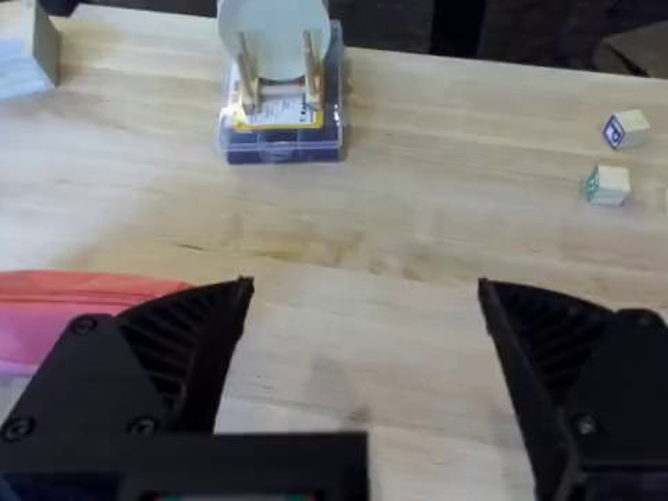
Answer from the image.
Question: between the point at (323, 25) and the bag @ (35, 313) which is further from camera
Answer: point at (323, 25)

Question: Is the point at (497, 71) at less than 97 centimeters from the camera?
Answer: yep

Question: How much distance separates the camera from the point at (312, 61)? (in cm)
Answer: 53.5

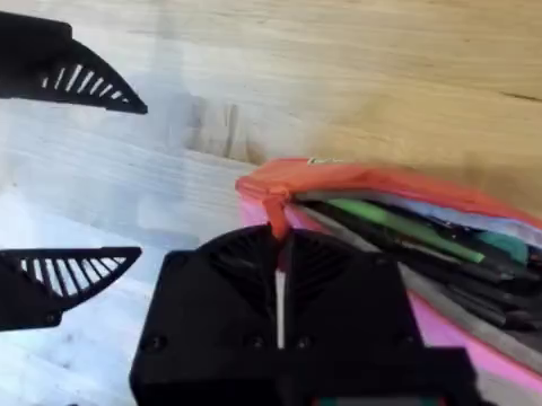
Question: between the point at (519, 125) and the point at (207, 99) which is further from camera
Answer: point at (207, 99)

Question: Is the point at (77, 365) at less than 70 centimeters from the camera?
Answer: yep

Question: How much distance separates the camera from the point at (540, 183)? (in cm)
Answer: 28.4

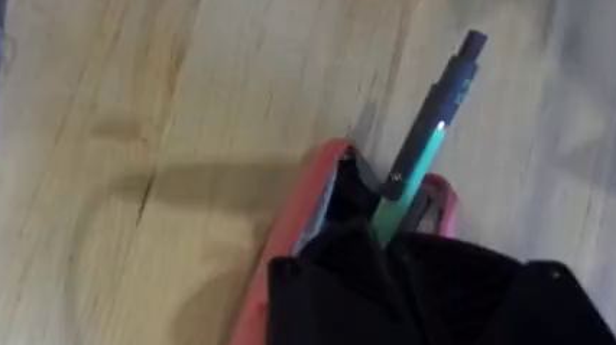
Question: between the mint-green pen @ (424, 143) and the point at (146, 208) which is further from camera
Answer: point at (146, 208)

Question: Is the point at (84, 315) at less than 60 centimeters from the camera?
Answer: yep

Question: How much distance separates the camera from the point at (103, 228)? (in cm)
Answer: 31.8

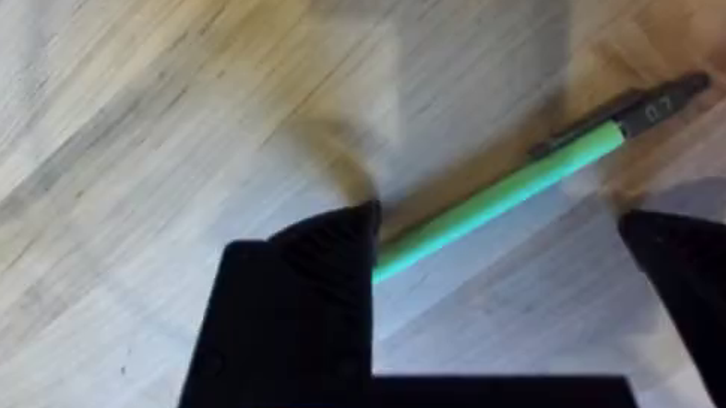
Question: Is the mint-green pen @ (517, 190) at less than 30 centimeters from the camera?
Answer: yep

Question: How much distance separates the camera from the point at (157, 91)? (in cm)
Answer: 19.2

